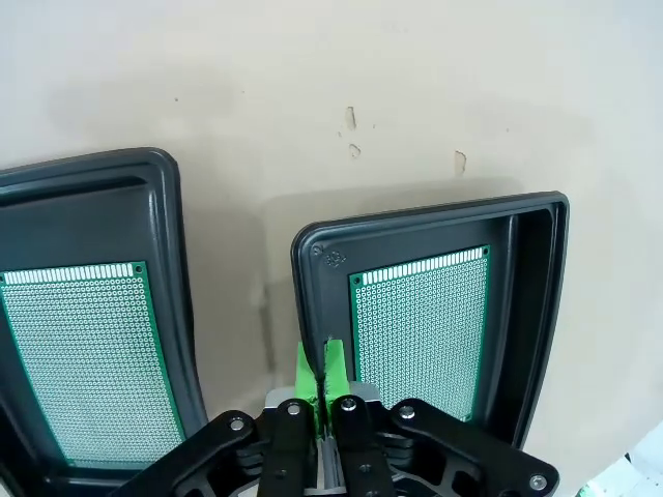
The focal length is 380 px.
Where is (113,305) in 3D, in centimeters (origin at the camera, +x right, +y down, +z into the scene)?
(-9.0, 2.2, 13.7)

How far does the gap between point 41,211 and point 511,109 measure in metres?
0.221

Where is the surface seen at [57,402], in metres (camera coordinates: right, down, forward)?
(-0.134, 0.074, 0.139)

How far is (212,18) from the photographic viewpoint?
12.0cm

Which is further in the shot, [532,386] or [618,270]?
[618,270]

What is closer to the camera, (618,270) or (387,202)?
(387,202)

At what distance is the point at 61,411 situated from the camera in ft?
0.461

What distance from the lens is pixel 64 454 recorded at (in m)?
0.146

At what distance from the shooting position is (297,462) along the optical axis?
8.1 centimetres

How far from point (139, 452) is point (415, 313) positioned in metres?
0.159

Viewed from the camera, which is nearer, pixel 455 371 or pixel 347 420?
pixel 347 420

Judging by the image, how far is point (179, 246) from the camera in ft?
0.371

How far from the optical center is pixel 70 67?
0.358 ft

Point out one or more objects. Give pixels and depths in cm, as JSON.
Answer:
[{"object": "board", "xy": [420, 331], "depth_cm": 16.8}]

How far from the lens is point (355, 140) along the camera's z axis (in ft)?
0.489

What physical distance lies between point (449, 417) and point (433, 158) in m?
0.111

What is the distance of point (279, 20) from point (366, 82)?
0.044 meters

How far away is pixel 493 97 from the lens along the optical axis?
16.1 centimetres
